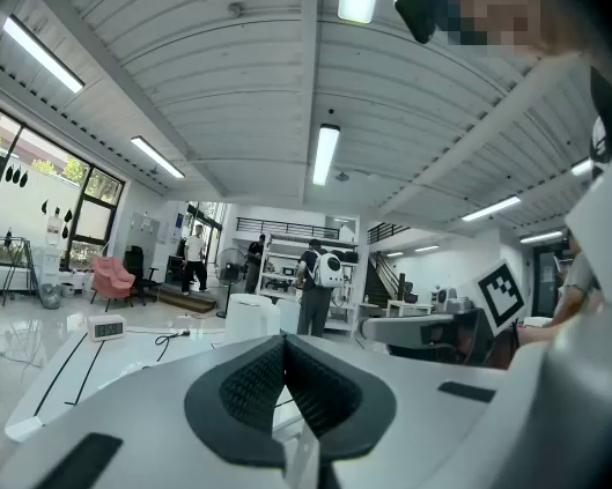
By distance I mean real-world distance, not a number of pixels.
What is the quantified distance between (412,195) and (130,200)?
578.2 cm

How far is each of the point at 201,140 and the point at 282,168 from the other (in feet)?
4.538

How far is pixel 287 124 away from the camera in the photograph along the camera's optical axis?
1.907m

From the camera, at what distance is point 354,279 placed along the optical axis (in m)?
3.647

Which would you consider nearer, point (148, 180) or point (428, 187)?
point (428, 187)

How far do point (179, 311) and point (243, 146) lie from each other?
3.119 m

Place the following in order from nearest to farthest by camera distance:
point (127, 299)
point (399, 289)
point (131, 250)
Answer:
point (127, 299), point (131, 250), point (399, 289)

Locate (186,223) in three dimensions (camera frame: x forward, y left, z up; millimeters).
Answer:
(4434, 3487, 657)

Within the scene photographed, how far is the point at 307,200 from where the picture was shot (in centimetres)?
400.6

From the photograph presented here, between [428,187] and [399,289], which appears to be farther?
[399,289]

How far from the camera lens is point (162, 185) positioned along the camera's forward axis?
3569 mm

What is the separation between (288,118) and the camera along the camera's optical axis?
1.815 m

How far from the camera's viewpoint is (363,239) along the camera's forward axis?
391.6 cm

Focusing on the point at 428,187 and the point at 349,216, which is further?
the point at 349,216

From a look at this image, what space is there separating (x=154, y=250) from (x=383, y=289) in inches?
239.11

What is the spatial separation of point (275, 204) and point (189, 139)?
224.4cm

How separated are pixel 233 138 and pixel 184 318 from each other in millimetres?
3005

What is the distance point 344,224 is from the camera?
523.2cm

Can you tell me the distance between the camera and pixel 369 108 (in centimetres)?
156.6

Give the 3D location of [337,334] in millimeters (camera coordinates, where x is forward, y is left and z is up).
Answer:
(3274, -663, -1809)

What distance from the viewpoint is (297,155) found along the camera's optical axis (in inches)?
98.97

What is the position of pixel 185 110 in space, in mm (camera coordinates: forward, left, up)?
(1549, 1414, 1698)

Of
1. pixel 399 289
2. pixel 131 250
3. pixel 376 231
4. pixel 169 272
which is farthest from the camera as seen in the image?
pixel 376 231
